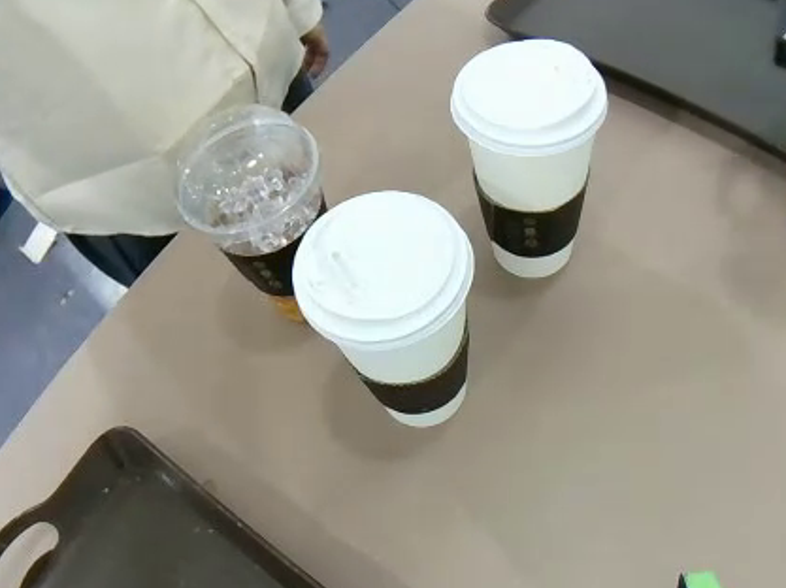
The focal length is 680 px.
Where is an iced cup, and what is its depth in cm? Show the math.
Pixel: (251, 164)
Edge pixels: (224, 253), (317, 154)
Size in pixels = √((317 - 224)² + (253 - 154)²) = 136 px
Actual size ≈ 8.1 cm
Distance = focal length · actual size / size in pixels = 680 · 8.1 / 136 = 40.5 cm
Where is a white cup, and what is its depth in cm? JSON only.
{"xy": [528, 98], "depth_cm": 35.0}
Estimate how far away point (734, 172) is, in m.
0.500
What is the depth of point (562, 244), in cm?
46.1
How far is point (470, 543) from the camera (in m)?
0.432
